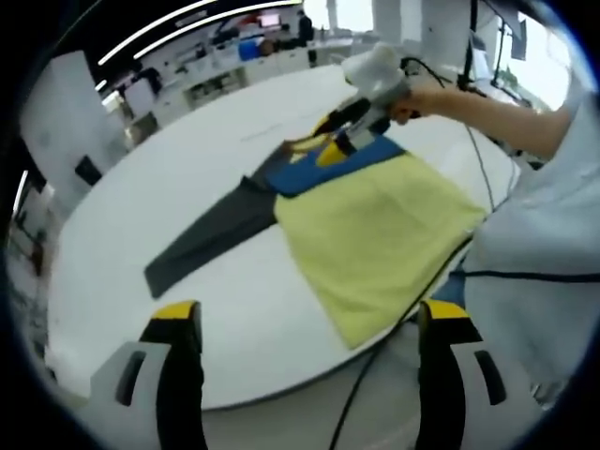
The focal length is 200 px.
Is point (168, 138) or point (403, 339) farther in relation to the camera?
point (168, 138)

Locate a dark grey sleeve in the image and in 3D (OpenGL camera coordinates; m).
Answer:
[211, 234], at (-0.187, -0.029, -0.352)

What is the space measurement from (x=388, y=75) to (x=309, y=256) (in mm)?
282

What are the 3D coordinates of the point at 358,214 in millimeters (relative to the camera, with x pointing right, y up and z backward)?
(87, 9, -339)

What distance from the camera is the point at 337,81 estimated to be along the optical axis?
2.543ft

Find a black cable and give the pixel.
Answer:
(394, 328)

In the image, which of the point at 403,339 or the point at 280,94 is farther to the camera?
the point at 280,94

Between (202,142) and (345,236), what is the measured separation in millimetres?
581

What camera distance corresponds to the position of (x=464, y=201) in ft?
1.056

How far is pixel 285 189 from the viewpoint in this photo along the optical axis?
0.385 meters

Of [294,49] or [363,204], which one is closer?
[363,204]

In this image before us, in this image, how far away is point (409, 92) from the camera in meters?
0.204

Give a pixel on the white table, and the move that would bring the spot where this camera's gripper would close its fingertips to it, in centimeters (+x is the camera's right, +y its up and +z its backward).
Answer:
(178, 197), offset (-33.3, 10.8, -31.1)

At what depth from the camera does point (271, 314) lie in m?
0.262

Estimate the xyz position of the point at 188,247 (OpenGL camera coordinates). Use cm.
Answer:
(-23.7, -5.6, -34.1)

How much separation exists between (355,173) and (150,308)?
0.507m

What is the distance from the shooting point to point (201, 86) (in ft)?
10.475

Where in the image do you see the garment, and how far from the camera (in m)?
(375, 234), 0.312 m

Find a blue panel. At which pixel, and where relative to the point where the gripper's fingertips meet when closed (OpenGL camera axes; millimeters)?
[305, 178], offset (-4, 134, -275)

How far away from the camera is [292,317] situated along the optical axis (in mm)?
257

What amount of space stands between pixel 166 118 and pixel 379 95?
2435 mm

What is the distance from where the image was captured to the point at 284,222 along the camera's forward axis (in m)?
0.343
